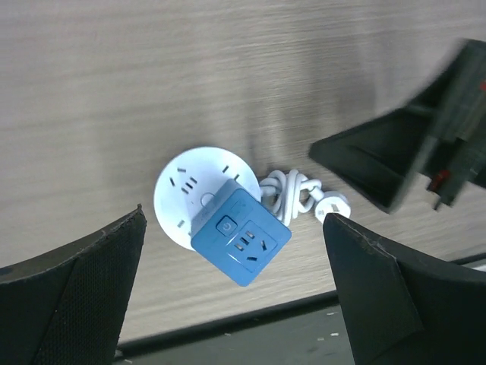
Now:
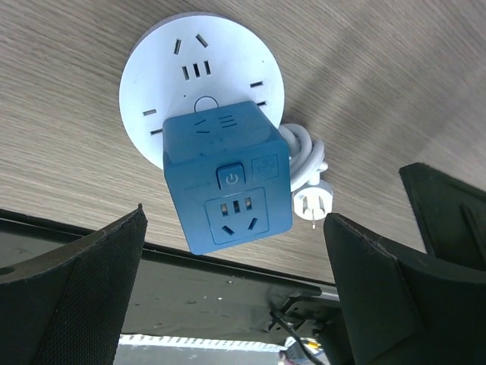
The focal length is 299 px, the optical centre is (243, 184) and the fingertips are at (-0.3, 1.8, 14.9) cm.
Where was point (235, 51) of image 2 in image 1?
[202, 162]
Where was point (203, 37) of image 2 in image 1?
[181, 167]
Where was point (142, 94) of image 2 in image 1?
[171, 216]
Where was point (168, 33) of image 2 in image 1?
[165, 178]
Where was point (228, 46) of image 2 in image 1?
[198, 162]
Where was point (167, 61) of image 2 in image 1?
[172, 191]
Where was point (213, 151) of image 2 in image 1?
[209, 218]
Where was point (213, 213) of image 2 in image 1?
[234, 253]
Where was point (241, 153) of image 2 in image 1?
[222, 209]
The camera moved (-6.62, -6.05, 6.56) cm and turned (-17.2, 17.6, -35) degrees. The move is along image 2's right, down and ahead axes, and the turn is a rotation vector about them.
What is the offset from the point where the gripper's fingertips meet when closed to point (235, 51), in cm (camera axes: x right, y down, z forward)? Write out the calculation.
In image 1: (202, 162)
Lens distortion: small
With the camera's turn undone = (202, 162) rotated by (17.2, -17.6, 35) degrees = (153, 11)
Disparity in x = 153 - 235 = -82 px
Pixels from centre = 153 - 243 = -90 px
Depth = (focal length · move right - pixels from centre · move ahead) / disparity = (299 · (-6.62) - (-90) · 6.56) / (-82) = (-1979.38 - (-590.4)) / (-82) = -1388.98 / (-82) = 16.9 cm
Right of the camera = (x - centre x) · depth / focal length = (235 - 243) · 16.9 / 299 = -0.5 cm
Down from the camera = (y - centre y) · depth / focal length = (51 - 184) · 16.9 / 299 = -7.5 cm
Offset = (right, down, depth) - fingertips = (-0.5, -7.5, 16.9) - (-0.3, 1.8, 14.9) = (-0.2, -9.3, 2.0) cm
Would closing now pinch that exact spot? no
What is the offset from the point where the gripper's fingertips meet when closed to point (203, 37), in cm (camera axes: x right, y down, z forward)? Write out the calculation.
In image 1: (181, 167)
Lens distortion: small
With the camera's turn undone = (181, 167) rotated by (17.2, -17.6, 35) degrees = (127, -2)
Disparity in x = 127 - 203 = -76 px
Pixels from centre = 127 - 243 = -116 px
Depth = (focal length · move right - pixels from centre · move ahead) / disparity = (299 · (-6.62) - (-116) · 6.56) / (-76) = (-1979.38 - (-760.96)) / (-76) = -1218.42 / (-76) = 16.0 cm
Right of the camera = (x - centre x) · depth / focal length = (203 - 243) · 16.0 / 299 = -2.1 cm
Down from the camera = (y - centre y) · depth / focal length = (37 - 184) · 16.0 / 299 = -7.9 cm
Offset = (right, down, depth) - fingertips = (-2.1, -7.9, 16.0) - (-0.3, 1.8, 14.9) = (-1.8, -9.7, 1.1) cm
Would closing now pinch that exact spot? no
